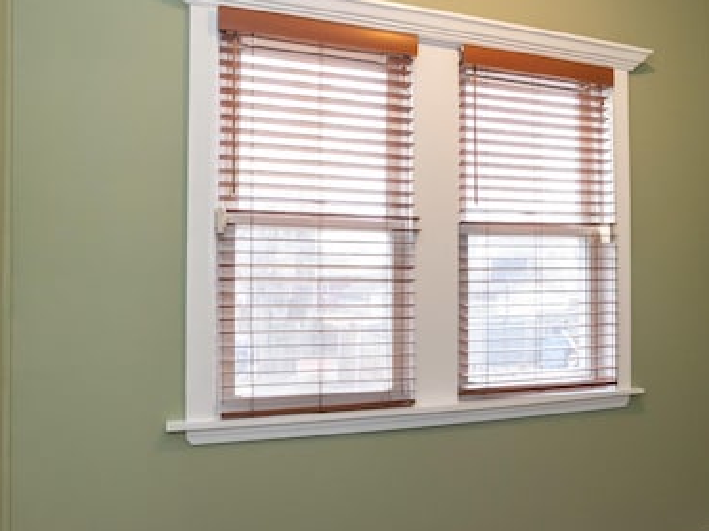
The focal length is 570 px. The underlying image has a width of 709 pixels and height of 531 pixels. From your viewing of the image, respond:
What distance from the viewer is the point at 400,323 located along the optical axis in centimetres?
214

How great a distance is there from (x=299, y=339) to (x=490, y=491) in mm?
985

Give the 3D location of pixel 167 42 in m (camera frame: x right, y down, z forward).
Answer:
(-0.60, -0.73, 2.00)

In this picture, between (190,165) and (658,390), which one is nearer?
(190,165)

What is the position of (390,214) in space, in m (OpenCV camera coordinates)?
(0.15, -0.19, 2.14)

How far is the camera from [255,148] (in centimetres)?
203

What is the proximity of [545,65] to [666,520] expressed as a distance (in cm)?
208

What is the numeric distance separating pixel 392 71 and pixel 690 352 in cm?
184

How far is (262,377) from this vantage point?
2.02 meters

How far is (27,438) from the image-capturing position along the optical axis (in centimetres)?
187

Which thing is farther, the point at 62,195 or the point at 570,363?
the point at 570,363

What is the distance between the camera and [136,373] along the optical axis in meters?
1.95

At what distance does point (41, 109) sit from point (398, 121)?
1.16 metres

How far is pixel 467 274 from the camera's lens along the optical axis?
2.22 meters

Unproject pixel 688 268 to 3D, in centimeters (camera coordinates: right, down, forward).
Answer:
(156, 1, 247)

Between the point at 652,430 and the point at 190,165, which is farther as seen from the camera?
the point at 652,430

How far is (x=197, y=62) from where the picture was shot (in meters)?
1.99

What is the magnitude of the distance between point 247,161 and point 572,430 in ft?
5.54

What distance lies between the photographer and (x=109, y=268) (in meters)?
1.94

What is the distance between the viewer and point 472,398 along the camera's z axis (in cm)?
220

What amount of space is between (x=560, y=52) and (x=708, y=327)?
144cm
